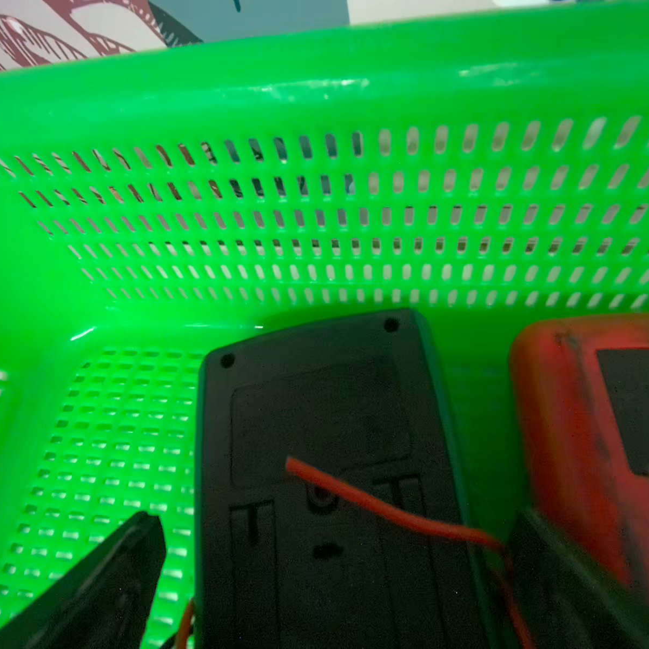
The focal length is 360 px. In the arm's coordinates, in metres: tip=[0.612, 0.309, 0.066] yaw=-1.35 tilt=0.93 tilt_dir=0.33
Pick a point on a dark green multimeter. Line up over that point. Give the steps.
Dark green multimeter: pixel (329, 438)
Spot straight below the gripper: (336, 529)
Offset right in the picture ~ -0.003 m
Offset up in the picture ~ 0.022 m
Picture right, in the arm's axes = (cos(yaw), sin(yaw)) = (cos(-1.35), sin(-1.35)) = (0.219, -0.976)
Picture up, in the arm's axes = (-sin(yaw), cos(yaw)) = (0.976, 0.219)
Move = offset right * picture right + offset up * picture up = -0.003 * (0.219, -0.976) + 0.022 * (0.976, 0.219) = (0.021, 0.008) m
Goal = tip + move = (0.612, 0.309) + (0.021, 0.008) = (0.633, 0.317) m
Length of the move = sqrt(0.021**2 + 0.008**2) = 0.022 m
Lined up already (within 0.02 m)? 0.022 >= 0.02, so no
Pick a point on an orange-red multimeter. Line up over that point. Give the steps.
Orange-red multimeter: pixel (559, 422)
Spot straight below the gripper: (336, 529)
Offset right in the picture ~ 0.062 m
Offset up in the picture ~ 0.026 m
Picture right, in the arm's axes = (cos(yaw), sin(yaw)) = (cos(-1.35), sin(-1.35)) = (0.219, -0.976)
Picture up, in the arm's axes = (-sin(yaw), cos(yaw)) = (0.976, 0.219)
Move = offset right * picture right + offset up * picture up = 0.062 * (0.219, -0.976) + 0.026 * (0.976, 0.219) = (0.039, -0.055) m
Goal = tip + move = (0.612, 0.309) + (0.039, -0.055) = (0.651, 0.254) m
Length of the move = sqrt(0.039**2 + (-0.055)**2) = 0.067 m
Lined up already (within 0.02 m)? 0.067 >= 0.02, so no
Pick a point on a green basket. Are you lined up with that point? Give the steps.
Green basket: pixel (318, 67)
Spot straight below the gripper: (336, 529)
Offset right in the picture ~ 0.002 m
Offset up in the picture ~ 0.093 m
Picture right, in the arm's axes = (cos(yaw), sin(yaw)) = (cos(-1.35), sin(-1.35)) = (0.219, -0.976)
Picture up, in the arm's axes = (-sin(yaw), cos(yaw)) = (0.976, 0.219)
Move = offset right * picture right + offset up * picture up = 0.002 * (0.219, -0.976) + 0.093 * (0.976, 0.219) = (0.091, 0.018) m
Goal = tip + move = (0.612, 0.309) + (0.091, 0.018) = (0.703, 0.327) m
Length of the move = sqrt(0.091**2 + 0.018**2) = 0.093 m
Lined up (within 0.02 m)? 0.093 >= 0.02, so no
